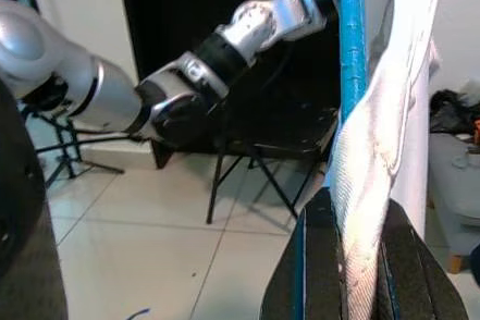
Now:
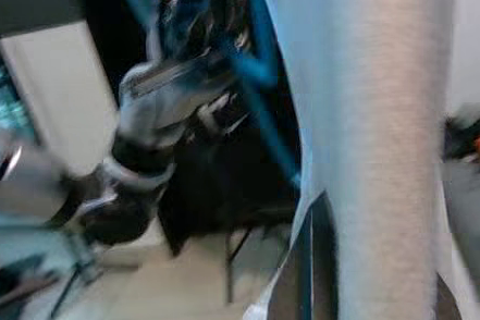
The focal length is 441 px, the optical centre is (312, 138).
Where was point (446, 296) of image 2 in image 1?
on the gripper
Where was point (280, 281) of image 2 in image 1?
on the gripper
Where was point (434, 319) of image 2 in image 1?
on the gripper
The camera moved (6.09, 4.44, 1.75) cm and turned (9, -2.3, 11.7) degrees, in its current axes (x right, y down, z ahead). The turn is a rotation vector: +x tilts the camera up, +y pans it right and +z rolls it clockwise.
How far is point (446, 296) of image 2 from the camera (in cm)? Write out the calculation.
Same point in image 1: it moves with the camera, so can't triangulate
Depth ≈ 7.2 cm
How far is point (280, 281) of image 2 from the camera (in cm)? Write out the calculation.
Same point in image 1: it moves with the camera, so can't triangulate
Depth ≈ 7.5 cm
